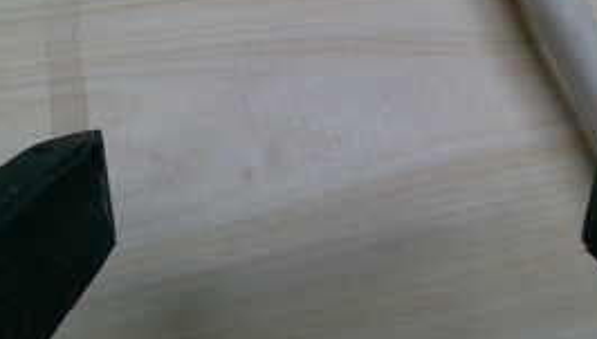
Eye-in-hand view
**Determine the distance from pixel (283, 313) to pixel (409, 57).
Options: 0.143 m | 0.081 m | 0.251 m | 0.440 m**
0.081 m

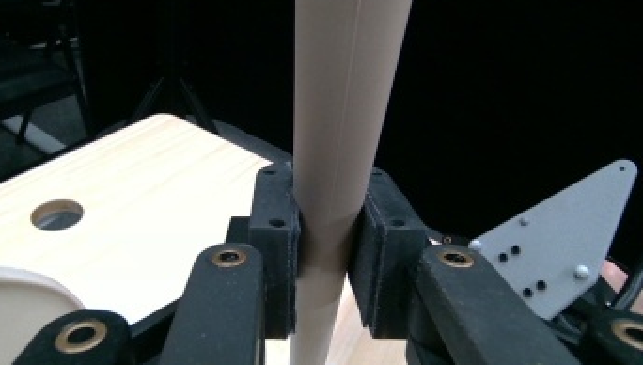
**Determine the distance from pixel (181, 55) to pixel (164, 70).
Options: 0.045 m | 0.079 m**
0.079 m

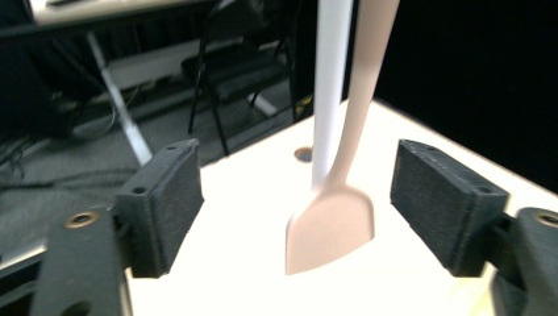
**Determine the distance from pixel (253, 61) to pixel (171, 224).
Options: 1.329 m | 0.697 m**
1.329 m

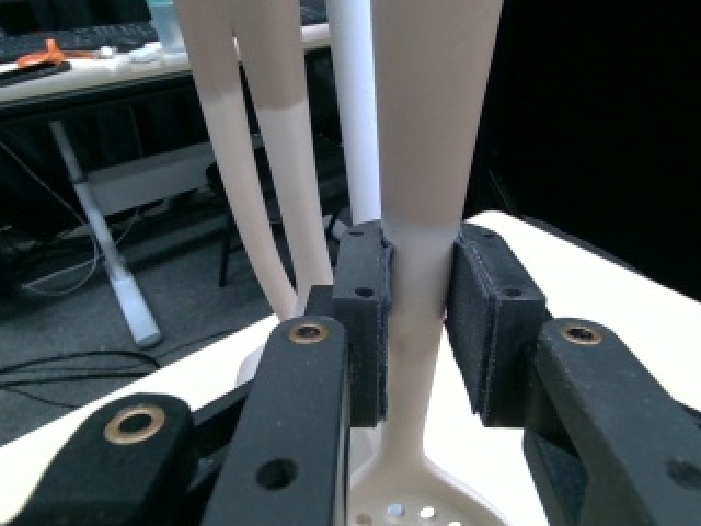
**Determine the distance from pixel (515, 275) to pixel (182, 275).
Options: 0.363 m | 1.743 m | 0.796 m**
1.743 m

